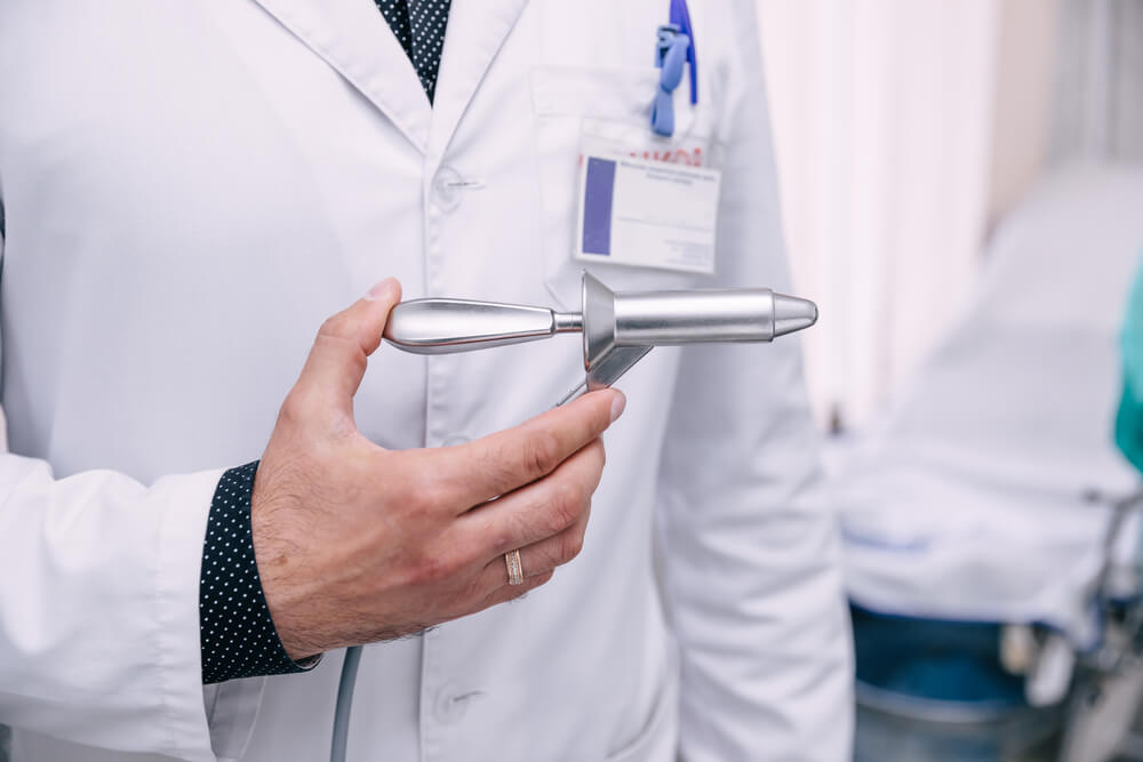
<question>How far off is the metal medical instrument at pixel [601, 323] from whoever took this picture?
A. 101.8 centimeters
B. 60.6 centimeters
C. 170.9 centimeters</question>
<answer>B</answer>
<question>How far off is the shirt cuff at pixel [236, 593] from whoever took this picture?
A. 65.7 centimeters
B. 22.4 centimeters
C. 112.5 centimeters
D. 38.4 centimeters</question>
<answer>A</answer>
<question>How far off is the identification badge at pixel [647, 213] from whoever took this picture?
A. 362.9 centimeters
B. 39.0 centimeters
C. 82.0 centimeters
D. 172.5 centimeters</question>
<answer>C</answer>
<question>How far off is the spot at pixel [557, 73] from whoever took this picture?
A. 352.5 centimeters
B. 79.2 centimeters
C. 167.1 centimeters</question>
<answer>B</answer>
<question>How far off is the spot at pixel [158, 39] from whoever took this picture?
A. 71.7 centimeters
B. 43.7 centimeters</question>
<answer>A</answer>
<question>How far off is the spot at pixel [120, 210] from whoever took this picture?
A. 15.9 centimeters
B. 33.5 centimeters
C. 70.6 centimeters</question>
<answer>C</answer>
